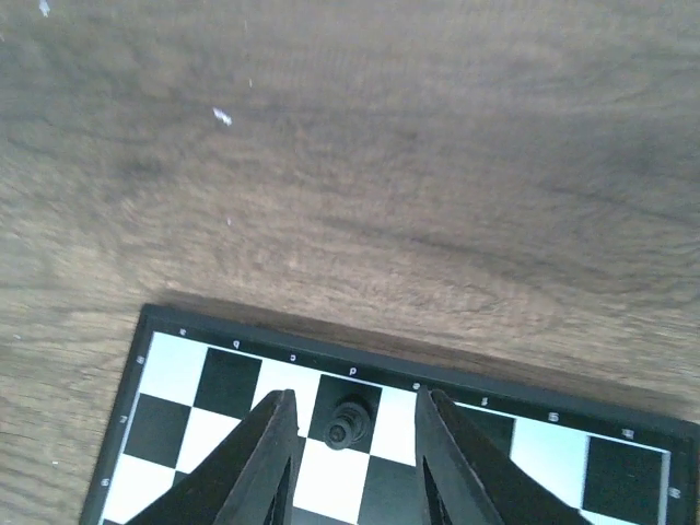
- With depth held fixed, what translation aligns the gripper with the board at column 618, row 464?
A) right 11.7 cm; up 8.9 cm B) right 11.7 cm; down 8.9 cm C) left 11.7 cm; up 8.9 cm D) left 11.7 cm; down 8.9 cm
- B
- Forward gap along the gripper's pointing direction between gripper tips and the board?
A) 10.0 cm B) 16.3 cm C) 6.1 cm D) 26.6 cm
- C
